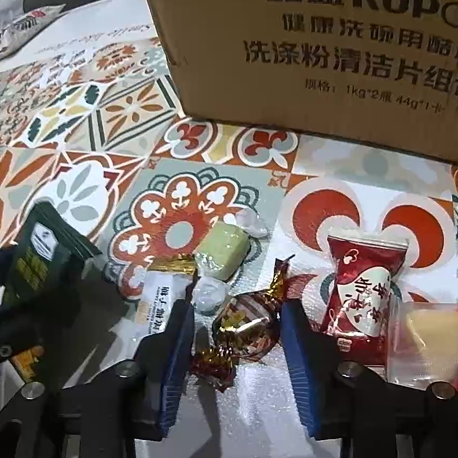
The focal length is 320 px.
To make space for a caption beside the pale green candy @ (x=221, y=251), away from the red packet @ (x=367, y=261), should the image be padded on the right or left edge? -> left
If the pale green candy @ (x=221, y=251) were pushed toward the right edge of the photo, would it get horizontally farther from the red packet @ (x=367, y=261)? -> no
